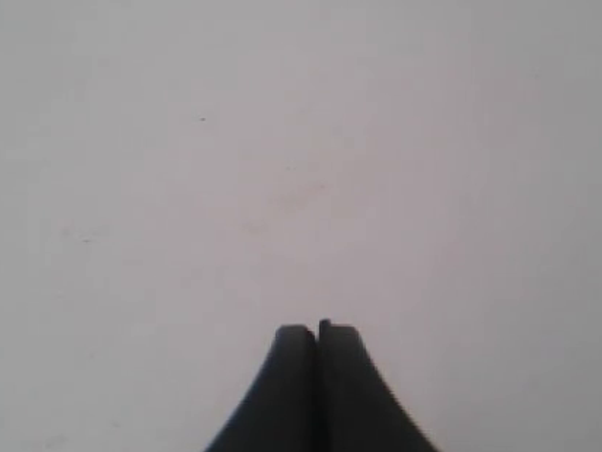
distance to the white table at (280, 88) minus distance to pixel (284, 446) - 24 cm
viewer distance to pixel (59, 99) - 31 cm
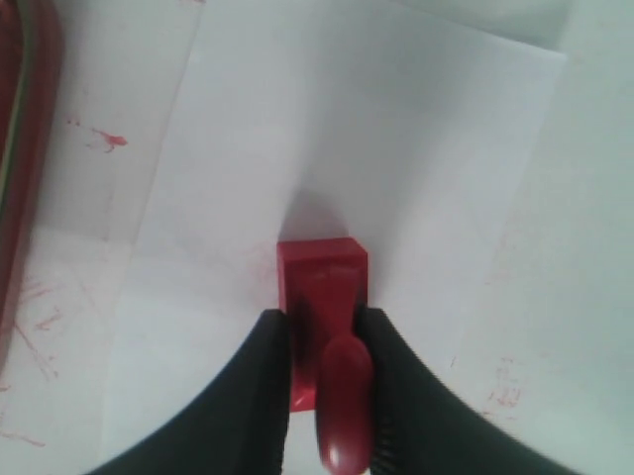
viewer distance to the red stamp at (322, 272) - 11 cm
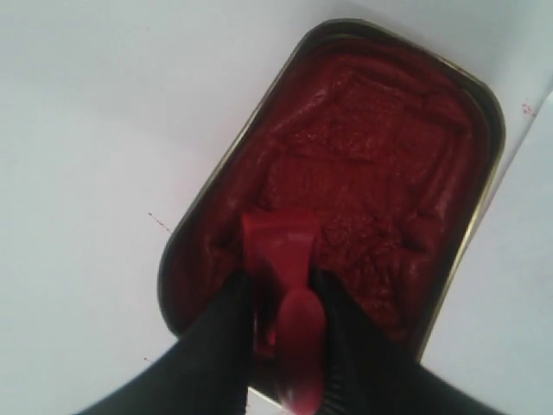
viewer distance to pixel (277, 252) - 11 cm
